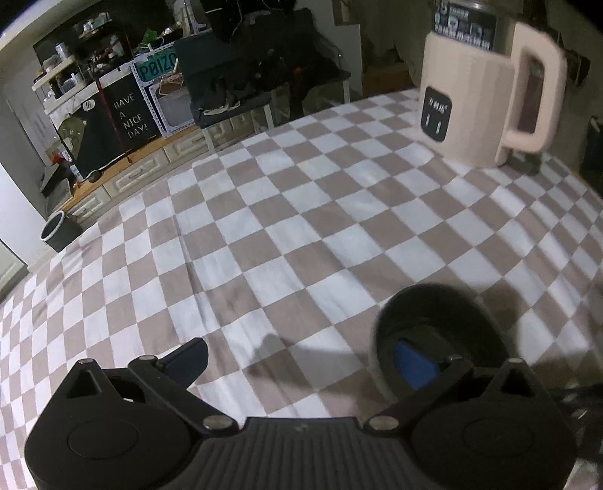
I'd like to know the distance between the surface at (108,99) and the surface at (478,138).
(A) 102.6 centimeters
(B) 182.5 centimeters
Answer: (B) 182.5 centimeters
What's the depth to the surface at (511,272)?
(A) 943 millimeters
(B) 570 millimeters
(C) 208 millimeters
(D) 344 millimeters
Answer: (C) 208 millimeters
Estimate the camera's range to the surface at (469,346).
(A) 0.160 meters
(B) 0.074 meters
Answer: (A) 0.160 meters
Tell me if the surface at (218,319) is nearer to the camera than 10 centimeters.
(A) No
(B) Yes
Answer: (A) No
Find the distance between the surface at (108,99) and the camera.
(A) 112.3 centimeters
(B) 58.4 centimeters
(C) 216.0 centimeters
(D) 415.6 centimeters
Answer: (A) 112.3 centimeters
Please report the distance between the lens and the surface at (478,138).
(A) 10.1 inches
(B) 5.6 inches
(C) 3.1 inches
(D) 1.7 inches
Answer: (A) 10.1 inches
